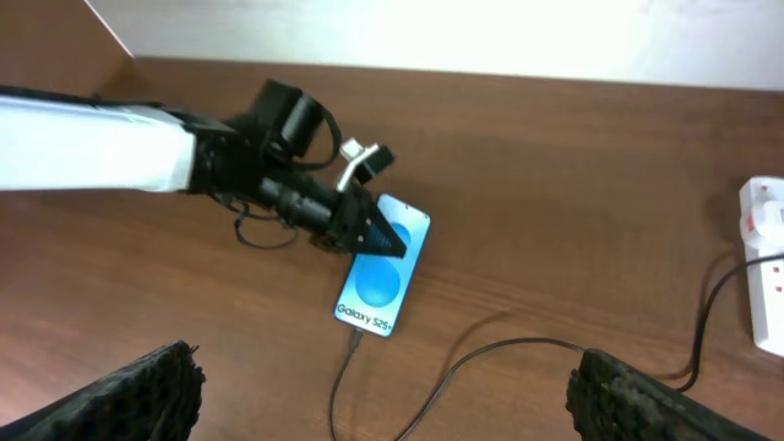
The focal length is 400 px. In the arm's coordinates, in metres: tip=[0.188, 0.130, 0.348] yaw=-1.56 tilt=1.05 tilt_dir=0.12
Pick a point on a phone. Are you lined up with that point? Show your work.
Phone: at (371, 299)
Going straight down, the gripper lands: below the image
Gap right in the image ≈ -0.084 m
Gap up in the image ≈ 0.163 m
Image right, in the arm's axes = (cos(yaw), sin(yaw)) = (cos(-1.56), sin(-1.56)) = (0.011, -1.000)
Image up, in the arm's axes = (-sin(yaw), cos(yaw)) = (1.000, 0.011)
Move = gap right · image right + gap up · image up = -0.084 · (0.011, -1.000) + 0.163 · (1.000, 0.011) = (0.162, 0.086) m
New position = tip + move = (0.188, 0.130) + (0.162, 0.086) = (0.350, 0.216) m
Distance to move = √(0.162² + 0.086²) = 0.183 m
Lined up (within 0.02 m)? 0.183 ≥ 0.02, so no
